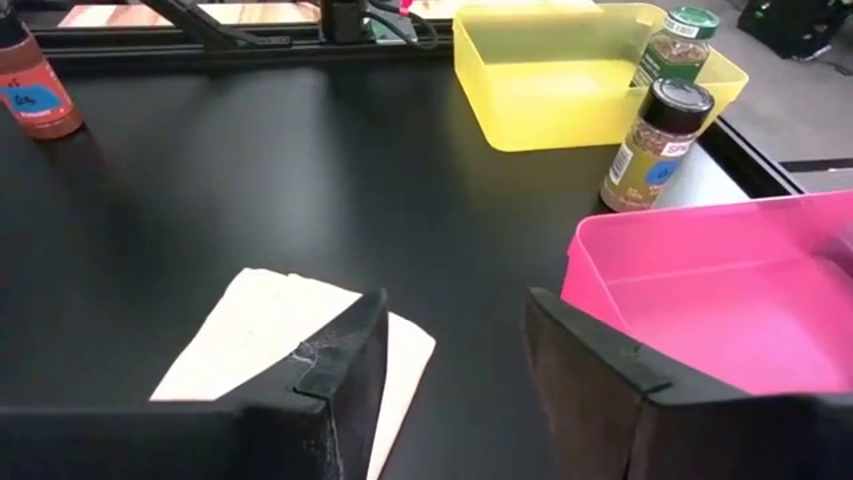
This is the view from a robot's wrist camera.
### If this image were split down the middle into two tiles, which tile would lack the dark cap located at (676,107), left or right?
Left

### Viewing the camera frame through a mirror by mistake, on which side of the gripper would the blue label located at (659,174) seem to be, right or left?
Left

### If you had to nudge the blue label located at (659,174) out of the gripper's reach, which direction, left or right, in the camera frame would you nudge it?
Right

